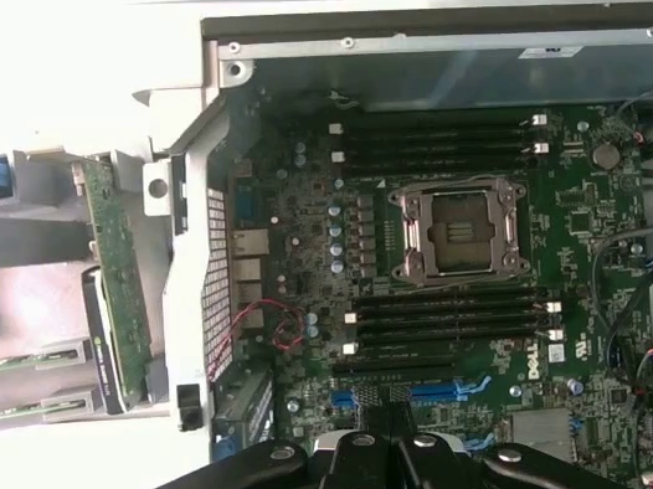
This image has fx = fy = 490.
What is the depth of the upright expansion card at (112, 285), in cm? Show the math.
Physical span ≈ 15.5 cm
Edge pixels: (90, 161), (133, 404)
Span in the image = √((133 - 90)² + (404 - 161)²) = 247 px
Depth = focal length × physical span / span in the image = 490 × 15.5 / 247 = 30.7 cm
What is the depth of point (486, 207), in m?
0.360
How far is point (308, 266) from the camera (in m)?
0.359
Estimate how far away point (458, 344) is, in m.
0.360
